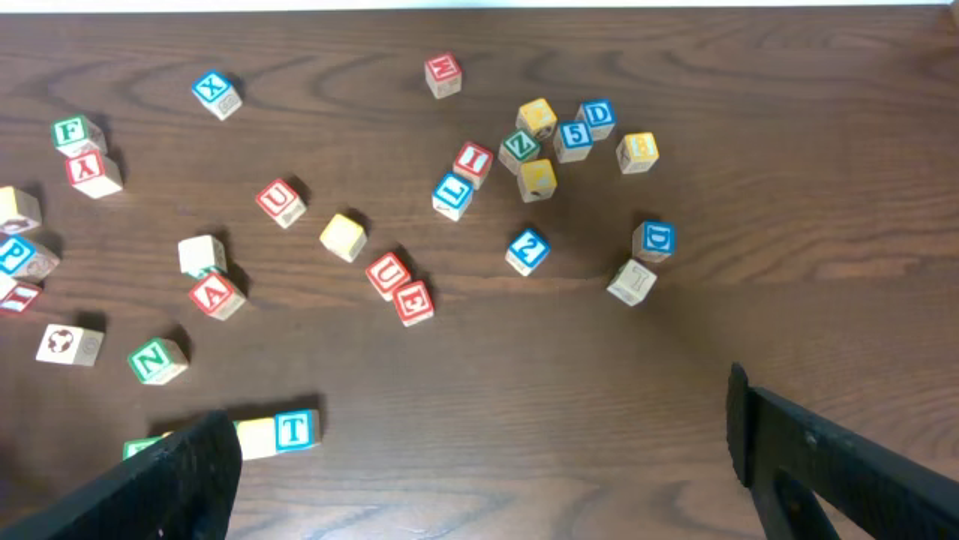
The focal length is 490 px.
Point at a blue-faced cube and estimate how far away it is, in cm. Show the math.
Pixel: (528, 252)
Endpoints: (513, 265), (542, 237)
Size in the image = √((542 − 513)² + (265 − 237)²) = 40 px
True size ≈ 3.8 cm
Distance from the camera = focal length × true size / size in the image = 490 × 3.8 / 40 = 46.5 cm
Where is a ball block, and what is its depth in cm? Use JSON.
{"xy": [71, 342], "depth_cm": 41.1}
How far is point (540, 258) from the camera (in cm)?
46.0
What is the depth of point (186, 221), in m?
0.479
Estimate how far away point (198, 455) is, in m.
0.075
